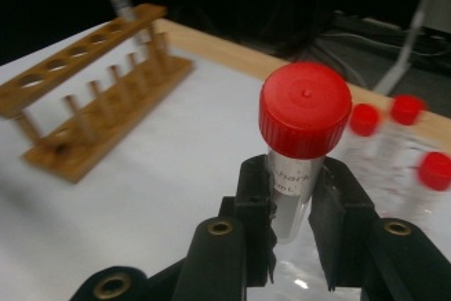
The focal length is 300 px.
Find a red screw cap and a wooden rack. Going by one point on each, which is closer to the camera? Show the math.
Red screw cap: at (364, 120), depth ~ 18.1 cm
Wooden rack: at (65, 152), depth ~ 31.3 cm
Depths: 18.1 < 31.3
Closer: red screw cap
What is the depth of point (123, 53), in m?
0.49
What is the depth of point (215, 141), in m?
0.35
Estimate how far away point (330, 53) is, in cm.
172.8
